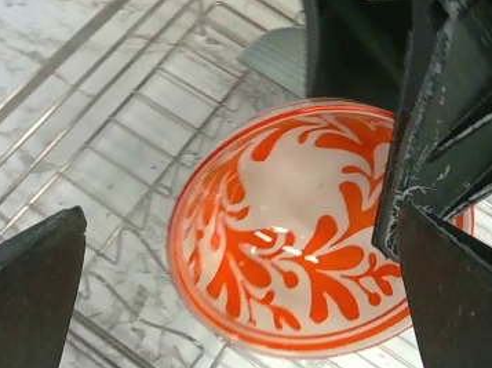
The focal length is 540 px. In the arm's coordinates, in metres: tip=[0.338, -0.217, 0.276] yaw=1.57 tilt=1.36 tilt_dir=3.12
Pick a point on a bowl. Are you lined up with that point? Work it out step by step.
Bowl: at (280, 281)
Spot straight below the gripper: (223, 291)
Offset right in the picture ≈ 0.024 m
Offset up in the picture ≈ 0.005 m
Picture right, in the arm's axes = (cos(yaw), sin(yaw)) = (cos(1.57), sin(1.57)) = (0.001, 1.000)
Picture up, in the arm's axes = (-sin(yaw), cos(yaw)) = (-1.000, 0.001)
Move = offset right × picture right + offset up × picture up = 0.024 × (0.001, 1.000) + 0.005 × (-1.000, 0.001) = (-0.005, 0.024) m
New position = tip + move = (0.338, -0.217) + (-0.005, 0.024) = (0.333, -0.193) m
Distance to move = √((-0.005)² + 0.024²) = 0.025 m
Lined up (within 0.02 m)? 0.025 ≥ 0.02, so no
